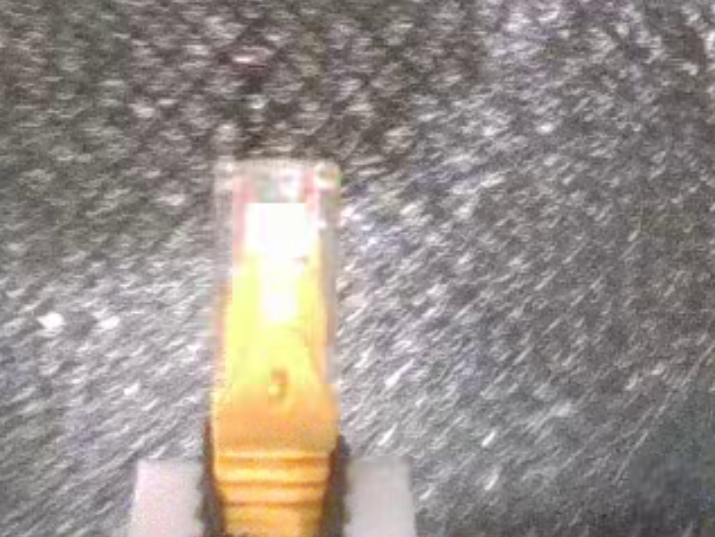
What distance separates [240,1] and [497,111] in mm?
64

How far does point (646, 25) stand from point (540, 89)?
0.027 m

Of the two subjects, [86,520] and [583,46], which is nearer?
[86,520]

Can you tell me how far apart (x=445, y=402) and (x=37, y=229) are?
10.4 centimetres

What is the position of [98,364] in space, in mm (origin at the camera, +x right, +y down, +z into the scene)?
(-60, 22, 318)

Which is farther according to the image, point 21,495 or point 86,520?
point 21,495

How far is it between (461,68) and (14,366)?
12.3cm

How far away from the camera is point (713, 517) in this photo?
34.5cm

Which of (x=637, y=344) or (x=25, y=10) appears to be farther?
(x=637, y=344)

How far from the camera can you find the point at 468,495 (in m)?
0.336

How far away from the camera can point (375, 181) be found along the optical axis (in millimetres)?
315

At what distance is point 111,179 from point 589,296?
115mm

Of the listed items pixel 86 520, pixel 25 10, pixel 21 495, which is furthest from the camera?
pixel 21 495

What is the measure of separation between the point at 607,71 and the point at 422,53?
0.140ft

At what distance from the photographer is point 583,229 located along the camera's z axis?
32.4cm

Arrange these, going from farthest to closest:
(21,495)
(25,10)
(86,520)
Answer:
(21,495)
(25,10)
(86,520)

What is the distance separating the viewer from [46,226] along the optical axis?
0.309 metres

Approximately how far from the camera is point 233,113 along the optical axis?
0.307 meters

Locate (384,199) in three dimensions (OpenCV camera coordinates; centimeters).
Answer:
(0.6, -1.6, 31.6)

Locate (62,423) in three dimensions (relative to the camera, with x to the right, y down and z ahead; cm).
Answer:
(-6.9, 3.6, 32.1)

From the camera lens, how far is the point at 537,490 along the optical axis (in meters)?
0.338

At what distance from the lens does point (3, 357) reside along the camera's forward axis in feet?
1.034

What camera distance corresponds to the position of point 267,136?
30.9 centimetres
